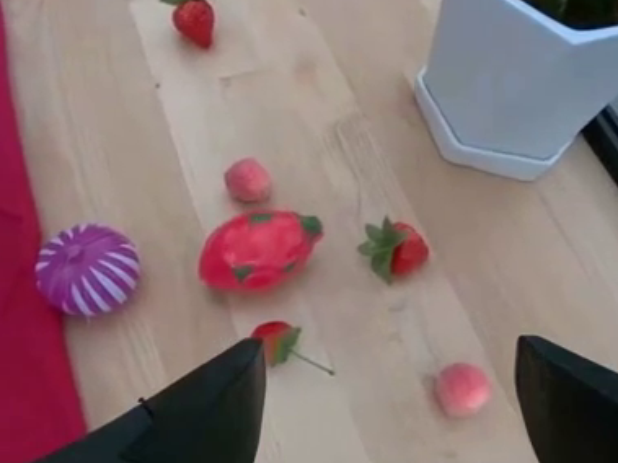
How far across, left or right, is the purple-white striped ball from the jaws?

left by 5.8 inches

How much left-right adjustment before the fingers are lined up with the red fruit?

left by 2.2 inches

